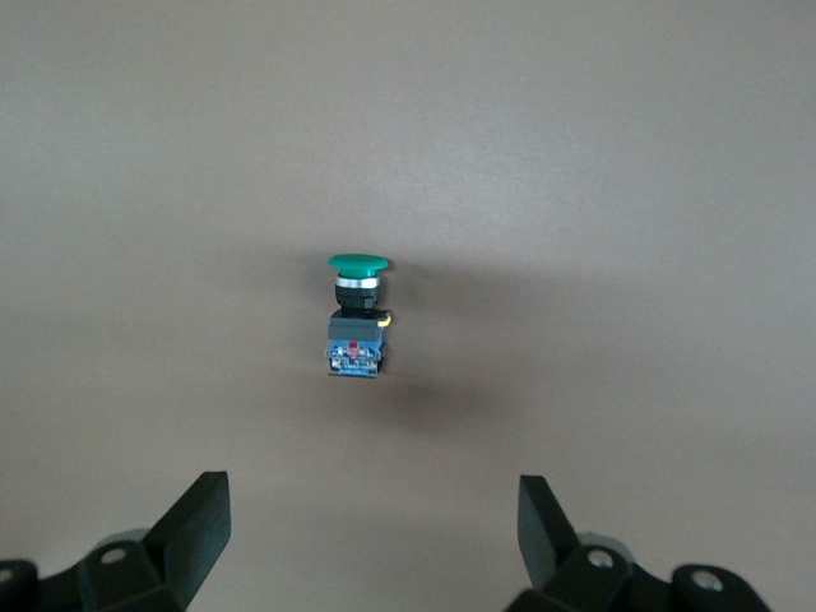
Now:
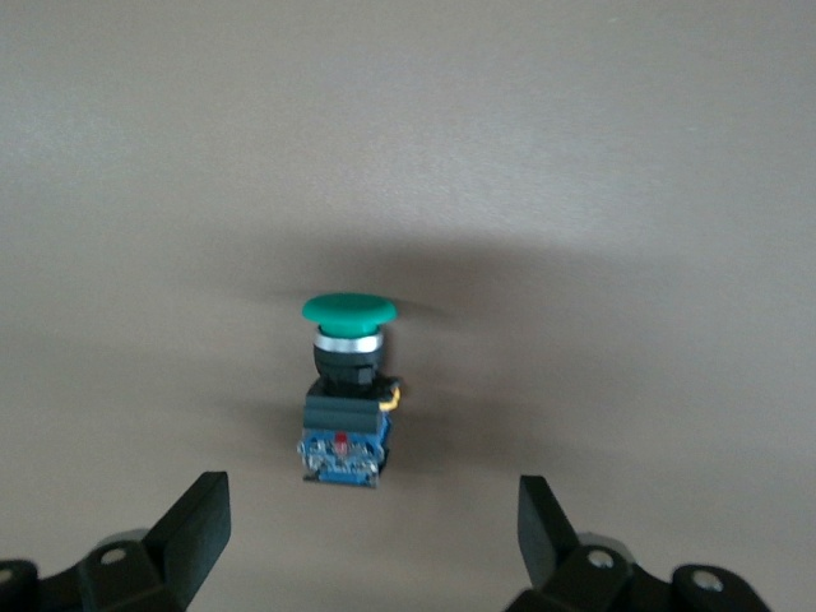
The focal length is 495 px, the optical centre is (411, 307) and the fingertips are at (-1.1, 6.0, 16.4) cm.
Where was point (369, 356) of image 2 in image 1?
[370, 291]
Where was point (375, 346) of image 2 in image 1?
[374, 284]
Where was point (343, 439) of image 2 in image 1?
[354, 345]
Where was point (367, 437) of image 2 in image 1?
[370, 344]
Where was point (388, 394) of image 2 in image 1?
[383, 317]
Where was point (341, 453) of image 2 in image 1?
[352, 355]
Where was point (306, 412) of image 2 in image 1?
[330, 328]
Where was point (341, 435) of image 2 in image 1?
[353, 343]
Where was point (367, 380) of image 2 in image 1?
[370, 306]
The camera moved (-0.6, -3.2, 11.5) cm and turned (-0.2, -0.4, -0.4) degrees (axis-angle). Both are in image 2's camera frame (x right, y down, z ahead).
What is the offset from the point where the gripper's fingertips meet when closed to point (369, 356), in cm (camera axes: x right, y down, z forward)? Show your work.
Same point in image 1: (370, 291)
Lens distortion: small
Corrected for the turn = (370, 291) rotated by (0.2, 0.4, 0.4) degrees = (374, 289)
Parallax in y = 289 - 356 = -67 px
Pixels from centre = 289 - 307 = -18 px
Depth = (focal length * move down - pixels from centre * move ahead) / parallax = (495 * (-3.2) - (-18) * 11.5) / (-67) = (-1584 - (-207)) / (-67) = -1377 / (-67) = 20.6 cm
Right of the camera = (x - centre x) * depth / focal length = (369 - 411) * 20.6 / 495 = -1.7 cm
Down from the camera = (y - centre y) * depth / focal length = (356 - 307) * 20.6 / 495 = 2.0 cm
Offset = (right, down, depth) - fingertips = (-1.7, 2.0, 20.6) - (-1.1, 6.0, 16.4) = (-0.6, -4.0, 4.2) cm
Would closing now pinch that exact spot? no
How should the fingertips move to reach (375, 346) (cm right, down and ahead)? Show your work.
Same point in image 1: (374, 284)
Lens distortion: small
Corrected for the turn = (374, 284) rotated by (0.2, 0.4, 0.4) degrees = (378, 282)
Parallax in y = 282 - 346 = -64 px
Pixels from centre = 282 - 307 = -25 px
Depth = (focal length * move down - pixels from centre * move ahead) / parallax = (495 * (-3.2) - (-25) * 11.5) / (-64) = (-1584 - (-287.5)) / (-64) = -1296.5 / (-64) = 20.3 cm
Right of the camera = (x - centre x) * depth / focal length = (375 - 411) * 20.3 / 495 = -1.5 cm
Down from the camera = (y - centre y) * depth / focal length = (346 - 307) * 20.3 / 495 = 1.6 cm
Offset = (right, down, depth) - fingertips = (-1.5, 1.6, 20.3) - (-1.1, 6.0, 16.4) = (-0.4, -4.4, 3.9) cm
Would closing now pinch that exact spot? no
